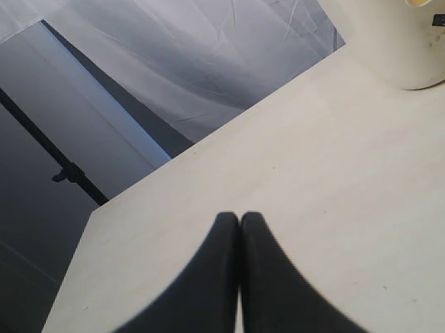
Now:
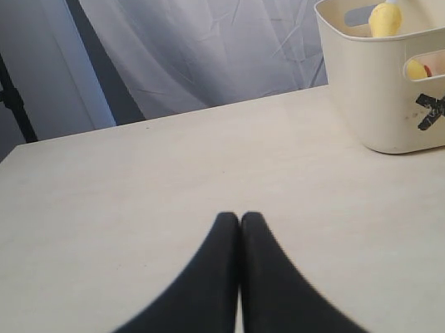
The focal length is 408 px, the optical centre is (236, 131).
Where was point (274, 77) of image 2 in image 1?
[295, 57]
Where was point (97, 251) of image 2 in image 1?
hidden
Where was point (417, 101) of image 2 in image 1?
[433, 24]
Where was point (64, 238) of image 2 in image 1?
[154, 280]
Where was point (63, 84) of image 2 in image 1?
[113, 142]
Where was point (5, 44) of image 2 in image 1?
[52, 127]
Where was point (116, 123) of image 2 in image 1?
[171, 157]
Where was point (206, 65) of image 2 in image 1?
[228, 73]
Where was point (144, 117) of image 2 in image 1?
[192, 143]
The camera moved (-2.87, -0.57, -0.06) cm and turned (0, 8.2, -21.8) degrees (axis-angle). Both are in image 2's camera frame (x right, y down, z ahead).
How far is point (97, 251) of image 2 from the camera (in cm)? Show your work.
In image 1: hidden, so can't triangulate
Estimated depth ≈ 43.7 cm
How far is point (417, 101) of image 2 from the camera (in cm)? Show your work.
In image 1: (433, 24)
Lens distortion: small
With the camera's turn undone = (433, 24) rotated by (0, -8.2, 21.8) degrees = (390, 96)
Disparity in x = 390 - 417 = -27 px
Pixels from centre = 390 - 236 = 154 px
Depth = (focal length × move right - pixels from centre × move ahead) / disparity = (408 × (-2.87) - 154 × (-0.06)) / (-27) = (-1170.96 - (-9.24)) / (-27) = -1161.72 / (-27) = 43.0 cm
